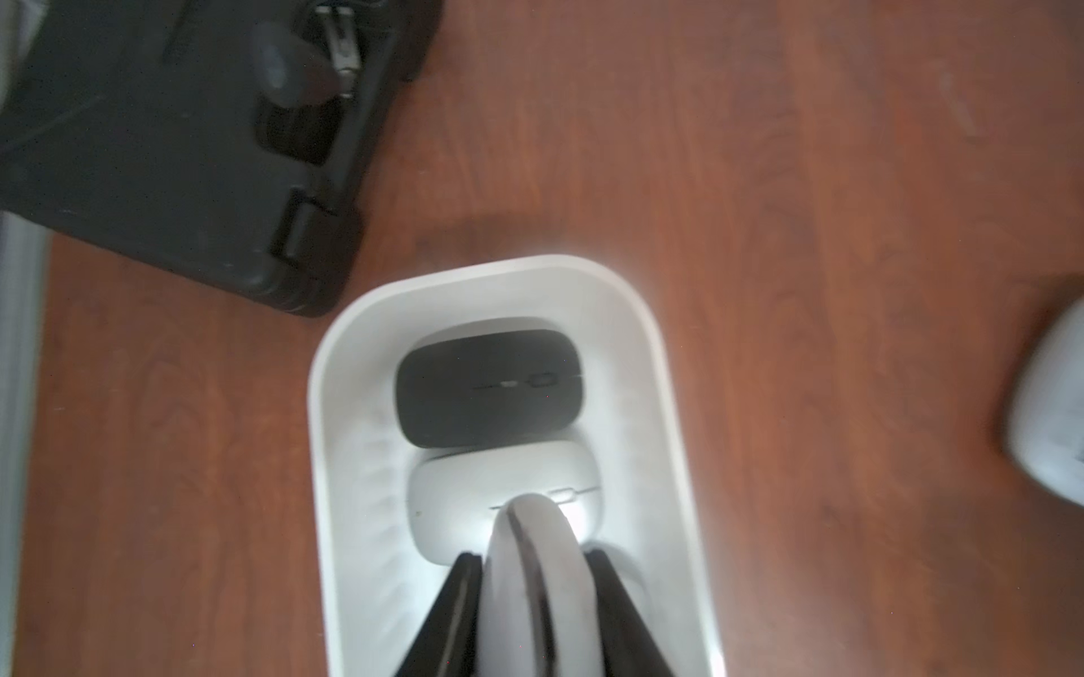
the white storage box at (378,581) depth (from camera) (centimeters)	20.1
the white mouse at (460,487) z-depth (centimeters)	20.7
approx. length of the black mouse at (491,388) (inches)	4.3
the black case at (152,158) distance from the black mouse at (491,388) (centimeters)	21.0
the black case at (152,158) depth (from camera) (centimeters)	19.7
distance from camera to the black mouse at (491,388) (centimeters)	21.3
